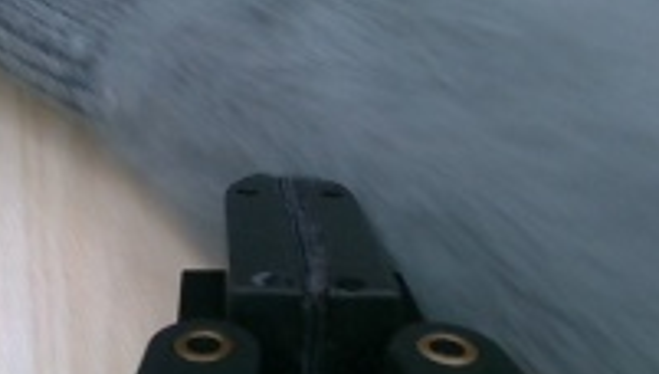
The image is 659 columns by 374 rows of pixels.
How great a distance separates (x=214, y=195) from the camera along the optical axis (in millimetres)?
102

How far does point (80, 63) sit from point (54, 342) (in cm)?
4.7

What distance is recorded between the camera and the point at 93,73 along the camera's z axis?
0.358 ft

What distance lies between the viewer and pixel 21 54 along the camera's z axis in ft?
0.371

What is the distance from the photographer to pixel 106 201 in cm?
13.0

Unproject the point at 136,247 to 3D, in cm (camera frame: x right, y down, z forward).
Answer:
(-3.5, 1.1, 12.6)

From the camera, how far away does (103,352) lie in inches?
4.56

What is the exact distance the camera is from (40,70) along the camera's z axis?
113 mm

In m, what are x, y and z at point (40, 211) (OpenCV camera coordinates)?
(-0.054, 0.005, 0.128)

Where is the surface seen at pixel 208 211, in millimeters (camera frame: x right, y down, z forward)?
(-18, 4, 103)

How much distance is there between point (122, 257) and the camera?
0.124 metres

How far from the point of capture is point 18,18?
0.112m

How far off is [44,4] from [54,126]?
0.108 feet

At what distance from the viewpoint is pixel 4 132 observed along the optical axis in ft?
0.450
